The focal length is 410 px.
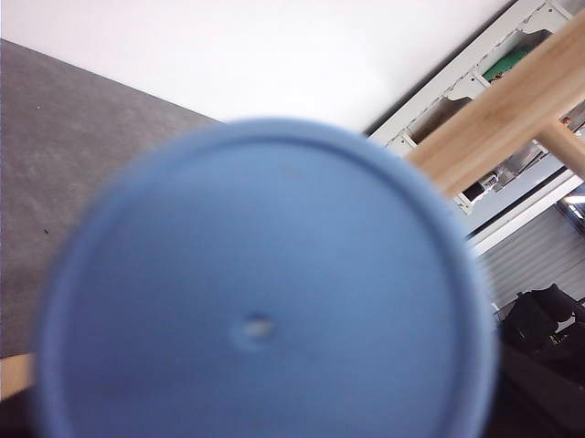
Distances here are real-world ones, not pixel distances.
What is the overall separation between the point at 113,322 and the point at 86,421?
15mm

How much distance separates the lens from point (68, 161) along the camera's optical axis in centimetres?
44.8

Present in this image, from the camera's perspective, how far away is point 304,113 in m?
1.156

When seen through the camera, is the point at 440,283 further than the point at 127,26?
No

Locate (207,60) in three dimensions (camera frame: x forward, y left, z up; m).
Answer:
(0.765, 0.179, 0.290)

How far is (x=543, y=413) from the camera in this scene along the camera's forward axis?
0.068 m

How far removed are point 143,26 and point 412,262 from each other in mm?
672

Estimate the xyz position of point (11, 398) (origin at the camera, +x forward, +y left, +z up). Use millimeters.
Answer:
(69, 49, -30)

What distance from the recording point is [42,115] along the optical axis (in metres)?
0.469

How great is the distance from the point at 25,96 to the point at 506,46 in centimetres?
148.6

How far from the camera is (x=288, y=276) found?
7.2 centimetres

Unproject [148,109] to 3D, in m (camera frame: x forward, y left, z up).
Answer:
(0.698, 0.261, 0.184)

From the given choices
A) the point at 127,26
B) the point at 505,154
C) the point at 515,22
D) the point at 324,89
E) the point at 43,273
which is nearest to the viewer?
the point at 505,154

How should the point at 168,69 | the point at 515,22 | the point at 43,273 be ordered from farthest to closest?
the point at 515,22 → the point at 168,69 → the point at 43,273

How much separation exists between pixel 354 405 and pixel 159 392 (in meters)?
0.032

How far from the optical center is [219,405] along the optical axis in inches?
2.63

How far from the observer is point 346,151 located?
8.1 centimetres

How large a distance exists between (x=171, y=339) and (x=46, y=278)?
0.321 meters

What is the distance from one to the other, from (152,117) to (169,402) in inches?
27.18

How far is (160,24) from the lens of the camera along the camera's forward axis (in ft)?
2.090

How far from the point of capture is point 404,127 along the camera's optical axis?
150.1 centimetres

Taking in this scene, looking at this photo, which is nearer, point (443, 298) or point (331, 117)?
point (443, 298)

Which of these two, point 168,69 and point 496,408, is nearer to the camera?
point 496,408
